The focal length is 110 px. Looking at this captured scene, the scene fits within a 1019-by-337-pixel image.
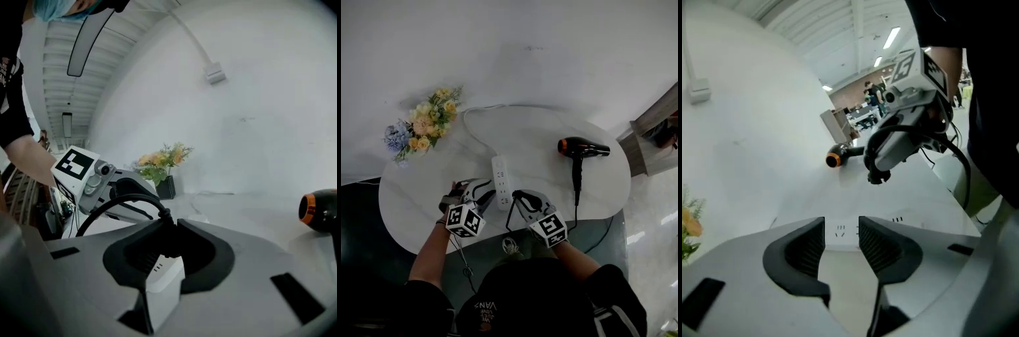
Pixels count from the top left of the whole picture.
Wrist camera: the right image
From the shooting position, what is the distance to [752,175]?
1.028ft

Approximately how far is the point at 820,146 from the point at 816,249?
90.8 cm

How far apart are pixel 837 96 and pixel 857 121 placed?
272.3cm

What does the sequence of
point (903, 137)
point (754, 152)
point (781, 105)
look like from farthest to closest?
point (781, 105), point (754, 152), point (903, 137)

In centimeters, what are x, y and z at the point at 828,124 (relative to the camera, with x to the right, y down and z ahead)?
(-25.6, -52.3, 118.9)

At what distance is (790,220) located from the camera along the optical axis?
30.5 centimetres

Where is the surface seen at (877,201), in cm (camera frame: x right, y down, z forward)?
(6.4, 7.9, 24.5)

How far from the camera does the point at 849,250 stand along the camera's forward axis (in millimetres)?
170

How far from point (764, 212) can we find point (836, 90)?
6379 mm

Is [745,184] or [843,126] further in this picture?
[843,126]

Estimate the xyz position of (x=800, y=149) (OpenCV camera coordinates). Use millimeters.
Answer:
(-328, -124, 636)

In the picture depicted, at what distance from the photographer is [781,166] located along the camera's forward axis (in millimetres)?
462

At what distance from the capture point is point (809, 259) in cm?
7.6

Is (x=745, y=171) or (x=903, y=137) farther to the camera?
(x=745, y=171)

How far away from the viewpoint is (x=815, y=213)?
29.2 centimetres

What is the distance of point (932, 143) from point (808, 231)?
0.22 m

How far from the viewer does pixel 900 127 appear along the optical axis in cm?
10.4

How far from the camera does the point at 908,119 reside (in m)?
0.12

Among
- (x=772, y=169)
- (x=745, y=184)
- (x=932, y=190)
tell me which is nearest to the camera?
(x=932, y=190)

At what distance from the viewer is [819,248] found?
9.5 cm

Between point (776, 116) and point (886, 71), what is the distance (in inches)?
242.59

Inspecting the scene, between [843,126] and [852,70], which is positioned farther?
[852,70]

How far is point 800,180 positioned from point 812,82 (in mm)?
1691
